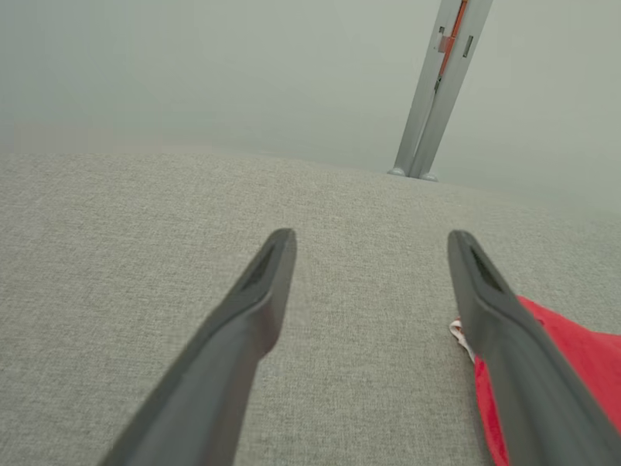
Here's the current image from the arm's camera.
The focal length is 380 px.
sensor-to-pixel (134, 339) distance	8.4 inches
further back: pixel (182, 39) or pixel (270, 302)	pixel (182, 39)
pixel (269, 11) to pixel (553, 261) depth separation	10.6 inches
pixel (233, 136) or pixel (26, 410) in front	pixel (26, 410)
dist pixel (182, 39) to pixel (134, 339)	21.9 inches
